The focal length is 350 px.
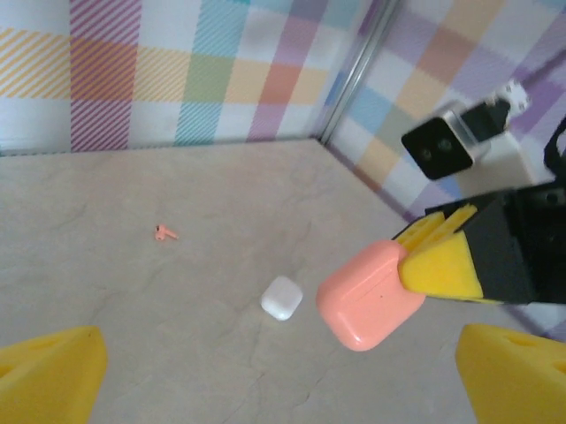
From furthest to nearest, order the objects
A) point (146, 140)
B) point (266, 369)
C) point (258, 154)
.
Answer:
point (258, 154), point (146, 140), point (266, 369)

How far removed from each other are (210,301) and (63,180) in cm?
27.1

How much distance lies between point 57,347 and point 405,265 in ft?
0.516

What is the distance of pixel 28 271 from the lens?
366 millimetres

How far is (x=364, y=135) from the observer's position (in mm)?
866

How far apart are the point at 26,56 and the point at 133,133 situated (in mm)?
184

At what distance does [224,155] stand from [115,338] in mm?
412

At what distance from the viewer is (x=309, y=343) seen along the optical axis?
0.426m

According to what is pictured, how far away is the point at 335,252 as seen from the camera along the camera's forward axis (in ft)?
1.895

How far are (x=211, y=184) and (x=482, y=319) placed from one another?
1.685 ft

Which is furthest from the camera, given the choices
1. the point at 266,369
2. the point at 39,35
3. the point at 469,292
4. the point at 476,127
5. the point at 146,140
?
the point at 146,140

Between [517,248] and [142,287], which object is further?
[142,287]

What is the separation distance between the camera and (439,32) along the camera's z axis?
2.295 feet

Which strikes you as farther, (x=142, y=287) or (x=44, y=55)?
(x=44, y=55)

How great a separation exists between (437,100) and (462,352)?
74.9 cm

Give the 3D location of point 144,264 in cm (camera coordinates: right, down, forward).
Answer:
(-16.4, 6.3, 42.5)

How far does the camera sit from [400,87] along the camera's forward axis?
778 millimetres

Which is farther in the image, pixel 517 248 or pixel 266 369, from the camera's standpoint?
pixel 266 369

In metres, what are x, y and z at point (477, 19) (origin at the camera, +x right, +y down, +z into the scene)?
(0.376, -0.365, 0.648)

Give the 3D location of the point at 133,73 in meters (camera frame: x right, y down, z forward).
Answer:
(-0.219, -0.212, 0.524)

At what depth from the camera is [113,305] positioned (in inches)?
14.63

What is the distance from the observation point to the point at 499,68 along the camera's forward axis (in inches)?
25.04

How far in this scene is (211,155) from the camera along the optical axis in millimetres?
662
